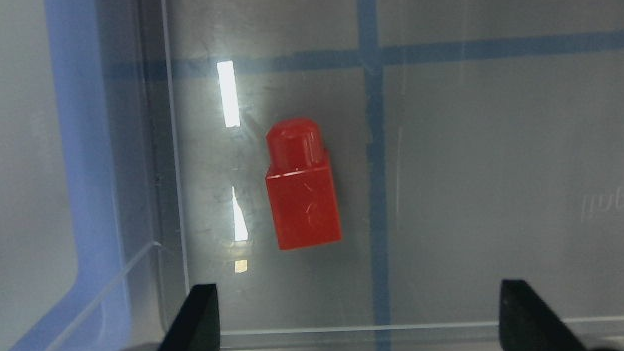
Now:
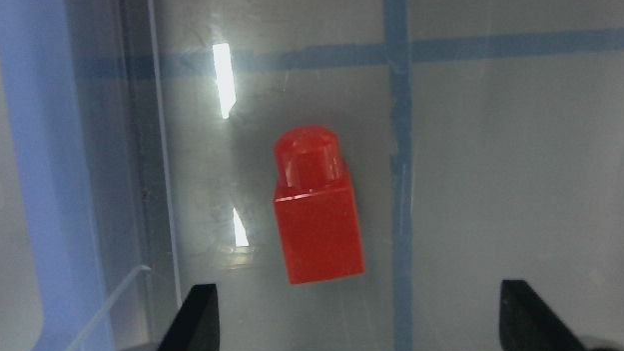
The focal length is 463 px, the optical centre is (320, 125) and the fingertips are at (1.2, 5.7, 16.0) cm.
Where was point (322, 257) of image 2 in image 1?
[305, 225]
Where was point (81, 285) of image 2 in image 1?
[105, 249]
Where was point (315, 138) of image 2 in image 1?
[300, 126]
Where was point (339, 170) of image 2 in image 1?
[320, 153]
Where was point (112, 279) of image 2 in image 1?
[129, 249]
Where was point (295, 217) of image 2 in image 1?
[282, 192]
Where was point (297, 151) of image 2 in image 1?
[284, 137]
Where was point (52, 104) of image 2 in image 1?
[86, 97]
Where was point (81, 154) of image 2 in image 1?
[107, 140]
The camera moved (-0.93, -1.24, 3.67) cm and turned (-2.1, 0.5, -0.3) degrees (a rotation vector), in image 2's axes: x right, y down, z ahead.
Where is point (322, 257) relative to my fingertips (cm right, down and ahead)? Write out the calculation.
Same point in image 1: (305, 225)
Lens distortion: small
Without the rotation = (305, 225) rotated by (2.1, -0.5, 0.3) degrees = (301, 207)
Parallax in y = 207 - 257 = -50 px
Pixels from centre = 207 - 125 = 82 px
Depth = (focal length * move down - pixels from centre * move ahead) / parallax = (463 * (-1.24) - 82 * 3.67) / (-50) = (-574.12 - 300.94) / (-50) = -875.06 / (-50) = 17.5 cm
Right of the camera = (x - centre x) * depth / focal length = (322 - 320) * 17.5 / 463 = 0.1 cm
Down from the camera = (y - centre y) * depth / focal length = (257 - 125) * 17.5 / 463 = 5.0 cm
From the fingertips = (right, down, depth) - fingertips = (0.1, 5.0, 17.5) - (1.2, 5.7, 16.0) = (-1.1, -0.7, 1.5) cm
Between the fingers? no
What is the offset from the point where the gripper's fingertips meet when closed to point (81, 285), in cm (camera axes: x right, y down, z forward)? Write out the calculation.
Same point in image 1: (105, 249)
Lens distortion: small
Without the rotation = (105, 249) rotated by (2.1, -0.5, 0.3) degrees = (101, 230)
Parallax in y = 230 - 285 = -55 px
Pixels from centre = 230 - 125 = 105 px
Depth = (focal length * move down - pixels from centre * move ahead) / parallax = (463 * (-1.24) - 105 * 3.67) / (-55) = (-574.12 - 385.35) / (-55) = -959.47 / (-55) = 17.4 cm
Right of the camera = (x - centre x) * depth / focal length = (81 - 320) * 17.4 / 463 = -9.0 cm
Down from the camera = (y - centre y) * depth / focal length = (285 - 125) * 17.4 / 463 = 6.0 cm
From the fingertips = (right, down, depth) - fingertips = (-9.0, 6.0, 17.4) - (1.2, 5.7, 16.0) = (-10.2, 0.3, 1.4) cm
Between the fingers? no
